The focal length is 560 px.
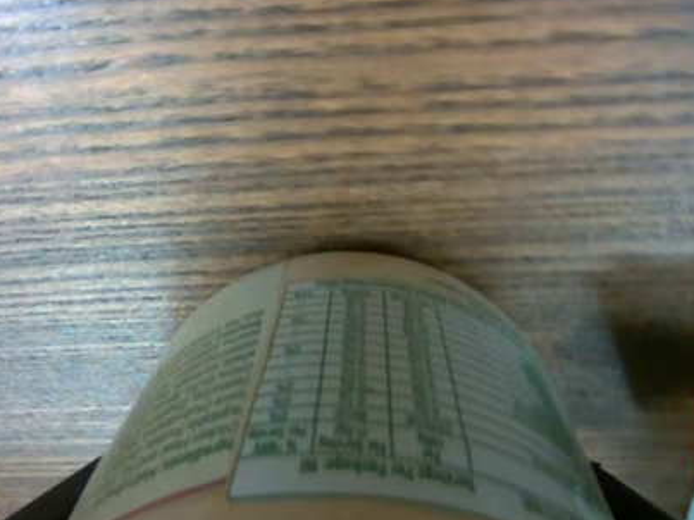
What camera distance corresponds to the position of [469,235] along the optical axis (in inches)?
3.52

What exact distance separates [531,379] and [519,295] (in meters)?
0.018

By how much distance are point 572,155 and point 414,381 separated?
43 mm

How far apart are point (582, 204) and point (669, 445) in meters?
0.056

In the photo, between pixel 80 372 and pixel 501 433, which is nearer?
pixel 501 433

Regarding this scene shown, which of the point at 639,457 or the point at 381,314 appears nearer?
the point at 381,314

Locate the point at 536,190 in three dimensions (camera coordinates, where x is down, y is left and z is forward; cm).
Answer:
(-1.1, -2.9, 8.5)

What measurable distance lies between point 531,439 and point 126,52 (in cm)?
7.5

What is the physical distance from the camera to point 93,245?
9.4cm

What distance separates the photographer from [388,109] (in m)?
0.081

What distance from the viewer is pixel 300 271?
0.086 metres

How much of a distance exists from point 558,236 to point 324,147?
1.56 inches

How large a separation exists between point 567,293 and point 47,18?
0.089 metres

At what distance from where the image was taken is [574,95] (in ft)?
0.260

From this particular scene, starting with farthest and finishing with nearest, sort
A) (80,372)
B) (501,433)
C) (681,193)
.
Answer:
(80,372) → (681,193) → (501,433)

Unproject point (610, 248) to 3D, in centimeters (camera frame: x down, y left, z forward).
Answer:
(-0.2, -4.2, 8.9)

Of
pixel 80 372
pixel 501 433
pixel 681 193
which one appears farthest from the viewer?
pixel 80 372

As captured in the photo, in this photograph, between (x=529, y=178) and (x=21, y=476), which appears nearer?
(x=529, y=178)

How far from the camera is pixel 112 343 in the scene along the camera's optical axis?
10.3 cm

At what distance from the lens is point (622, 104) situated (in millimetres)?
79

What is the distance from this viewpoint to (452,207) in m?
0.087

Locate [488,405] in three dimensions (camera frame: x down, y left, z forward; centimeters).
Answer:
(1.8, -1.7, 6.8)

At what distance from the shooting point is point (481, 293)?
0.094 m
